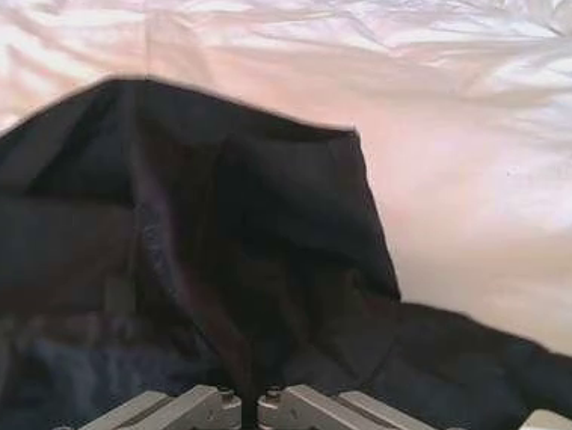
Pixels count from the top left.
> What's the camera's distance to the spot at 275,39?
35.0 in.
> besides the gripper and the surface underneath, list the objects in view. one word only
cloth
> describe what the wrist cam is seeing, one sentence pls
A crumpled dark cloth lies on a pale, shiny, wrinkled surface, with the gripper's jaws at the bottom edge of the view.
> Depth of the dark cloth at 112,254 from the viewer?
Approximately 11.1 in.
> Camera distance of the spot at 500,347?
About 10.5 in from the camera.
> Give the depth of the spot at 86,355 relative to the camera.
8.6 in from the camera.
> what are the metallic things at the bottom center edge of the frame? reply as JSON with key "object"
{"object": "gripper jaws"}
